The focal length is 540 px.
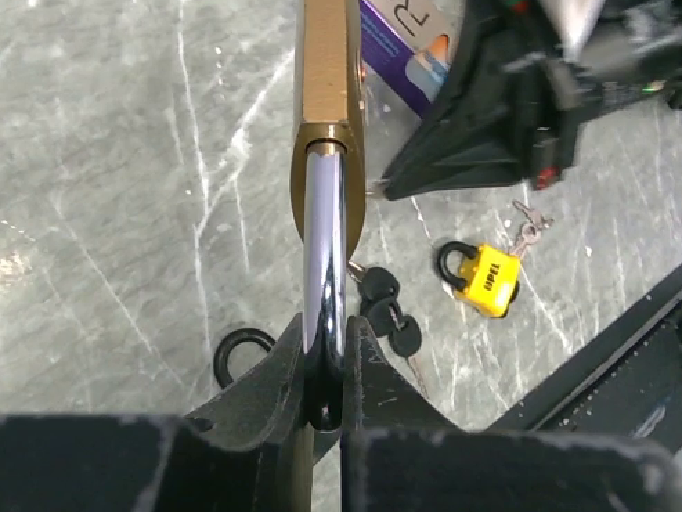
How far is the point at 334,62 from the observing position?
107mm

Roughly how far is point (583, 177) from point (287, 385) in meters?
0.49

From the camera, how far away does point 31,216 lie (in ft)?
0.93

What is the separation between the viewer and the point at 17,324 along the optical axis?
10.73 inches

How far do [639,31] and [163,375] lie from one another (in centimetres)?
29.4

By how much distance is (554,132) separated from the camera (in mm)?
260

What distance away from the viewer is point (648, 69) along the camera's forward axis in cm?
24.4

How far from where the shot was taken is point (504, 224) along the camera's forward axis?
0.45 metres

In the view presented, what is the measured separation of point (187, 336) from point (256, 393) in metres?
0.23

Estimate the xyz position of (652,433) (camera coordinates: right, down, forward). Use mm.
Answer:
(300, 172, 507)

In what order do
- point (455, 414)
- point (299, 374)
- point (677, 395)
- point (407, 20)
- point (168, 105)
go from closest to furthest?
1. point (299, 374)
2. point (168, 105)
3. point (407, 20)
4. point (455, 414)
5. point (677, 395)

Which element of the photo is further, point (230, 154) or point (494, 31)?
point (230, 154)

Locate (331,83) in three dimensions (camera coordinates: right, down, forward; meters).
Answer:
(-0.002, -0.033, 0.106)

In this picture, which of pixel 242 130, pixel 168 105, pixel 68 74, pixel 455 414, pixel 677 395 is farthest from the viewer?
pixel 677 395

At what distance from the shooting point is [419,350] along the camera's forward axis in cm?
39.1

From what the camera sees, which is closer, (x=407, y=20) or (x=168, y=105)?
(x=168, y=105)

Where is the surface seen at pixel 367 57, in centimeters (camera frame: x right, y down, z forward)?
(1.9, -14.5, 39.7)

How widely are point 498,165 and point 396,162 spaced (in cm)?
5.8

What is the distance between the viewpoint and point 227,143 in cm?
33.9

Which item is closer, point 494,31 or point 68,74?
point 494,31

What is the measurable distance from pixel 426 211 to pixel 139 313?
0.713ft

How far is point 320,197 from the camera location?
4.18 inches
